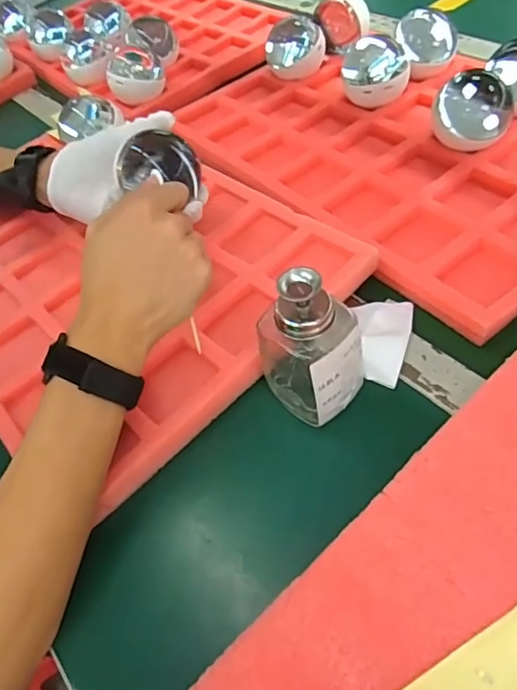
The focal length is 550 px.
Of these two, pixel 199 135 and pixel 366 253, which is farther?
pixel 199 135

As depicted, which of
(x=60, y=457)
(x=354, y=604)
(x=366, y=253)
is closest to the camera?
(x=354, y=604)

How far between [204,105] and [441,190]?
35.6 cm

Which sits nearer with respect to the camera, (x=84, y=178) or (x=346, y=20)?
(x=84, y=178)

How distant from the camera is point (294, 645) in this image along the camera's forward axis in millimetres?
298

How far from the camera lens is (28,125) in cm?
84.3

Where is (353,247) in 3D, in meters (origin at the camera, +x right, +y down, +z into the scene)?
(0.082, -0.085, 0.474)

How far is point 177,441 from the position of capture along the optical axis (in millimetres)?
407

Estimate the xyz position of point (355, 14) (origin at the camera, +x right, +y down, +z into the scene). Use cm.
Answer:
(12.7, -43.1, 70.2)

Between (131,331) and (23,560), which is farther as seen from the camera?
(131,331)

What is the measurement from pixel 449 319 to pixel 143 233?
9.87 inches

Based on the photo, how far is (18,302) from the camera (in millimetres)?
515

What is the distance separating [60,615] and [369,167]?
0.484m

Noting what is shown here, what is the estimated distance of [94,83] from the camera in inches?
31.13

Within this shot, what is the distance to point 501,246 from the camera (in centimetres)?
45.7

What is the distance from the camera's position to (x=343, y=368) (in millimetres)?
374

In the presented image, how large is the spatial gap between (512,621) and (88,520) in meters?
0.252

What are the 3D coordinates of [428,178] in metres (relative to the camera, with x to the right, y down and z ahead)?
(0.169, -0.166, 0.542)

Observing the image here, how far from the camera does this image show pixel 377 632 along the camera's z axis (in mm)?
296

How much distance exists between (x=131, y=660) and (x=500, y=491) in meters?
0.258

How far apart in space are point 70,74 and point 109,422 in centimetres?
65.0

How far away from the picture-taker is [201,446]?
16.47 inches

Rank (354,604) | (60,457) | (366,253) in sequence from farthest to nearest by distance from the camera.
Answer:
(366,253), (60,457), (354,604)
